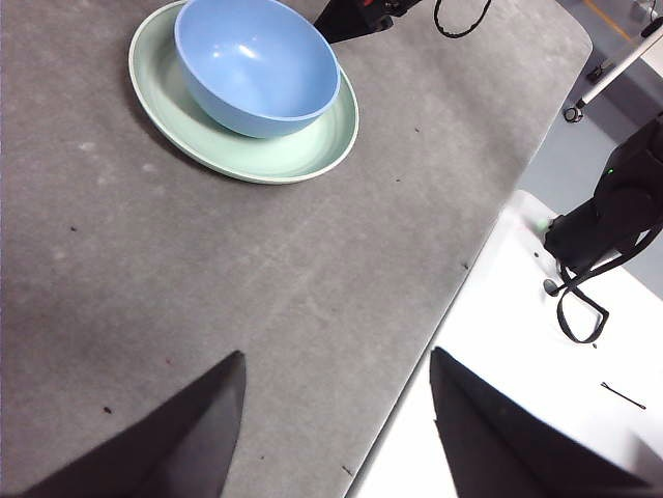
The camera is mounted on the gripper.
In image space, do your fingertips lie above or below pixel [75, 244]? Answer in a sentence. In the photo, the fingertips are below pixel [75, 244].
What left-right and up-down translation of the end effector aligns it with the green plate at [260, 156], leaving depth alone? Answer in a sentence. Jog 0.07 meters left and 0.00 meters up.
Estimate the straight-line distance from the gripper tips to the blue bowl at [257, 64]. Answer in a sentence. It measures 0.39 meters.
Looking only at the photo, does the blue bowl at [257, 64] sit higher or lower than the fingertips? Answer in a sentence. In the photo, the blue bowl at [257, 64] appears higher than the fingertips.
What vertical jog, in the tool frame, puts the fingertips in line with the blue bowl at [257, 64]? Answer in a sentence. Go 0.08 meters up.
